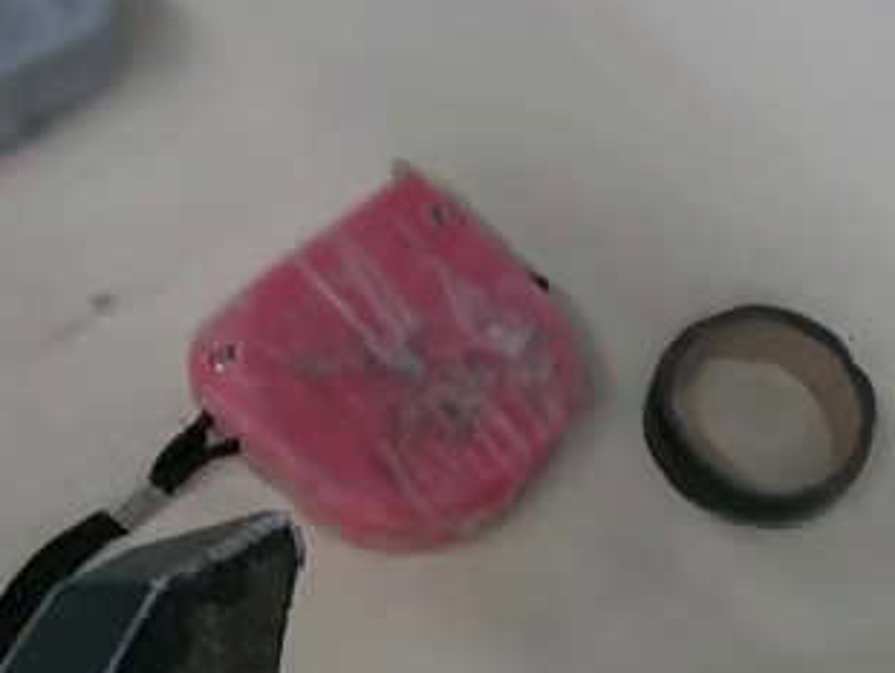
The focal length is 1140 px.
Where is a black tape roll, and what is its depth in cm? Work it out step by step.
Pixel: (780, 336)
Edge pixels: (658, 365), (862, 467)
Apparent size = sqrt((862 - 658)^2 + (467 - 365)^2) = 228 px
Actual size: about 4.2 cm
Distance from the camera = focal length * actual size / apparent size = 1140 * 4.2 / 228 = 21.0 cm
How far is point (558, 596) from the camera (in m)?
0.203
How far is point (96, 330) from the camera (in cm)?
21.1
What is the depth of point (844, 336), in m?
0.237
